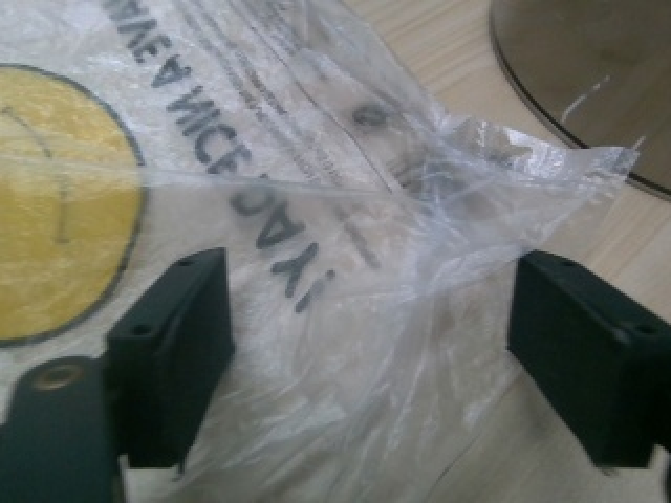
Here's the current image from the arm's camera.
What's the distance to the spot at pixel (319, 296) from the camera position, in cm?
9.7
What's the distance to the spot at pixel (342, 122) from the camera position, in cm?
13.4
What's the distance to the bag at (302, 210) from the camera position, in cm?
10.4
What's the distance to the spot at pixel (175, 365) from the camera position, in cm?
6.9
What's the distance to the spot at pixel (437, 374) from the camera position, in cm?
9.0
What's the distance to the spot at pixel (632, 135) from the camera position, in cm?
14.0
